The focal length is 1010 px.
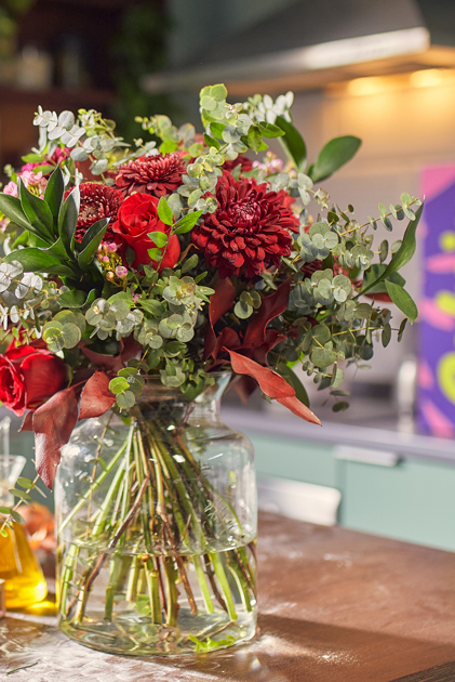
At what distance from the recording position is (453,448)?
2407 millimetres

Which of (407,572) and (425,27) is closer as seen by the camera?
(407,572)

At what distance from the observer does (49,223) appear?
0.95 meters

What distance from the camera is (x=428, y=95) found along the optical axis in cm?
298

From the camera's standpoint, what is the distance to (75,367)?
1.03m

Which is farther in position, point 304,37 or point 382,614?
point 304,37

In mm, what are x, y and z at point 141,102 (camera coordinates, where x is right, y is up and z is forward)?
(-310, 854, 3585)

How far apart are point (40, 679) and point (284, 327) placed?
406mm

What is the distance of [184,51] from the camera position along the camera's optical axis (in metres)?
3.73

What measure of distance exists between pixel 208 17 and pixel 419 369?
5.70ft

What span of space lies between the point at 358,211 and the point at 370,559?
1.90m

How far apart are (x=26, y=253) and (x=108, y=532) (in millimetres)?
294

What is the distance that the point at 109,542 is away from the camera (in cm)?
102

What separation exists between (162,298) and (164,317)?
1.3 inches

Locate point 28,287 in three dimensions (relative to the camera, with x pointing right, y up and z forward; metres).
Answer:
(-0.18, 0.05, 0.93)

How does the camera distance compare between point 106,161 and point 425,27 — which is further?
point 425,27

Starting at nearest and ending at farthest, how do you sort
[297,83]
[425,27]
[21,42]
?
[425,27]
[297,83]
[21,42]

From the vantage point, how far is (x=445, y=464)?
2.42 m

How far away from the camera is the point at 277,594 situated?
3.89ft

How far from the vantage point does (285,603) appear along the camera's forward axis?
1155 mm

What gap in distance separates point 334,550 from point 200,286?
562 millimetres

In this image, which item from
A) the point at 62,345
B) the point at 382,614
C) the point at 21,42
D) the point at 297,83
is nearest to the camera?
the point at 62,345

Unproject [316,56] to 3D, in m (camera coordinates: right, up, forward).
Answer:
(0.23, 0.75, 2.63)
